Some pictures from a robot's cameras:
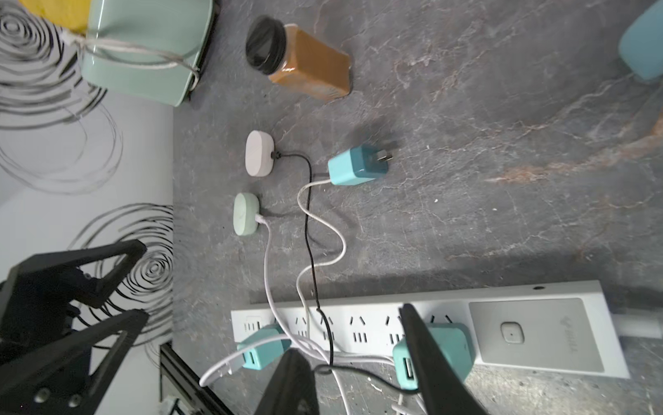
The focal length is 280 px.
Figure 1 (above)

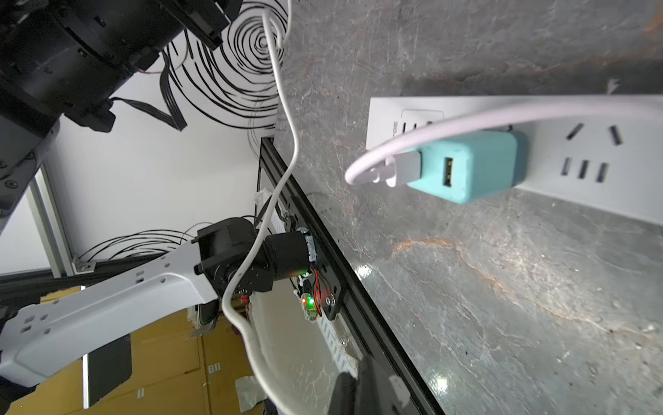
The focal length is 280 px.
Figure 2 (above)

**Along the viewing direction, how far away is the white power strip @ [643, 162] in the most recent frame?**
4.1 inches.

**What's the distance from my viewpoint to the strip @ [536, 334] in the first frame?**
6.9 inches.

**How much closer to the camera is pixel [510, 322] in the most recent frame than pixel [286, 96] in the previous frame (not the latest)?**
9.6 inches.

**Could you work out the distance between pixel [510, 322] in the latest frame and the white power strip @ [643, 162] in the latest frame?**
4.3 inches.

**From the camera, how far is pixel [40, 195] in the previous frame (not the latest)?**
22.4 inches.

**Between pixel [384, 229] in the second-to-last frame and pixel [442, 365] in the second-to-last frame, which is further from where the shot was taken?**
Pixel [384, 229] in the second-to-last frame.

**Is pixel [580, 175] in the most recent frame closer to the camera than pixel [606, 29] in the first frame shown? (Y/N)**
Y.

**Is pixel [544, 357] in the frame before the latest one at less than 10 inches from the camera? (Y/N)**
Y.

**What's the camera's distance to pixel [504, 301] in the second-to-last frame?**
7.5 inches.

